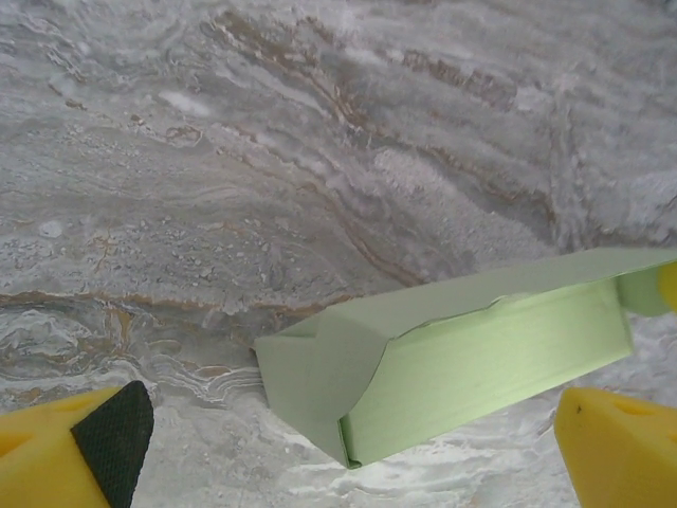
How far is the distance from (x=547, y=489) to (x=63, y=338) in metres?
0.29

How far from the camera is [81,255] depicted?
0.22 meters

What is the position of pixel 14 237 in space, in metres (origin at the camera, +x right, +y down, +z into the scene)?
(-0.171, -0.009, 0.213)

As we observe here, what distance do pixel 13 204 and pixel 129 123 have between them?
7.9cm

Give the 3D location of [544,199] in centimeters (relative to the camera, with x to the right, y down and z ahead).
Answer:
(17.3, -4.7, 35.5)

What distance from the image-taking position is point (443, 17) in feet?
1.32

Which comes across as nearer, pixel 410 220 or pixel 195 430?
pixel 195 430

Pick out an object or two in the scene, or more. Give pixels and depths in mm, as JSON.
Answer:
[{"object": "paper box", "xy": [476, 360], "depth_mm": 157}]

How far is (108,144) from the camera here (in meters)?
0.25

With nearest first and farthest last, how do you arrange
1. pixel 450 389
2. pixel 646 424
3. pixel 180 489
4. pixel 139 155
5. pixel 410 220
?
pixel 646 424, pixel 450 389, pixel 180 489, pixel 139 155, pixel 410 220

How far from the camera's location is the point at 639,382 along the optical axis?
12.43 inches

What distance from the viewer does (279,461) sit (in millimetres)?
216

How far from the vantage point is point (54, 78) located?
25.1cm

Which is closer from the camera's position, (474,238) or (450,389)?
(450,389)

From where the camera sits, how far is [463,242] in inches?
12.16

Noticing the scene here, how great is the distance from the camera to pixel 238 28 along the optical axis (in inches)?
12.34

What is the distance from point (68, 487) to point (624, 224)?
17.35 inches

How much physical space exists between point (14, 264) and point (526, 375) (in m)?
0.25
